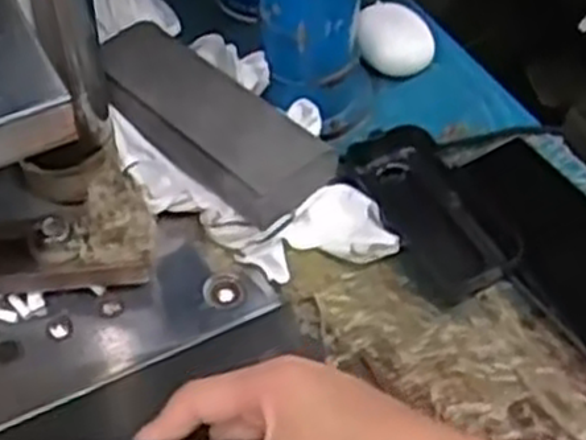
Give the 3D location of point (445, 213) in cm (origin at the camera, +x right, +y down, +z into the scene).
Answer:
(8.5, -0.4, 53.5)

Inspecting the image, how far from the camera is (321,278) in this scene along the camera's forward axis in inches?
20.29

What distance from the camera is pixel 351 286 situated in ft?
1.681

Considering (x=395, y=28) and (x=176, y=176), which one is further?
(x=395, y=28)

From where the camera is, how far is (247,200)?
1.607 feet

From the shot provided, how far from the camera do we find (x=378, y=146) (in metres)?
0.551

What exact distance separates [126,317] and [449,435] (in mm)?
196

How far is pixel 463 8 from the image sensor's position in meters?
1.783

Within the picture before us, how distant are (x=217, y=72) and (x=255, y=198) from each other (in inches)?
4.06

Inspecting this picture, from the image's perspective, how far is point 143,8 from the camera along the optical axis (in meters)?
0.581

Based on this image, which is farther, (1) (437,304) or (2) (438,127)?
(2) (438,127)

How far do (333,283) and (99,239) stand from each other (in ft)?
0.426

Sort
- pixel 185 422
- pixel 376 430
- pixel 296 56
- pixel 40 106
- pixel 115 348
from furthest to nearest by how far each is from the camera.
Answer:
pixel 296 56
pixel 115 348
pixel 185 422
pixel 376 430
pixel 40 106

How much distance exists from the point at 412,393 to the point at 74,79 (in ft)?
0.770

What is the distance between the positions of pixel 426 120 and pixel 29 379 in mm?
290

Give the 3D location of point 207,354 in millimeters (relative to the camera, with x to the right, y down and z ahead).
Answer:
(-45, 71, 488)

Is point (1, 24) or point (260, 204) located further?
point (260, 204)

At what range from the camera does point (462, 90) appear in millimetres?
606

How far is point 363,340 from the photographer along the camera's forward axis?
0.490m

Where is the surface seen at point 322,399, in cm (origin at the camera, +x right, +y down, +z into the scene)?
(1.2, 7.3, 38.5)

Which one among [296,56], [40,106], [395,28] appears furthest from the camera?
[395,28]

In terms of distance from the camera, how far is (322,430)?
1.233 ft

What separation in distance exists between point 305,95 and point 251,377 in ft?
0.682
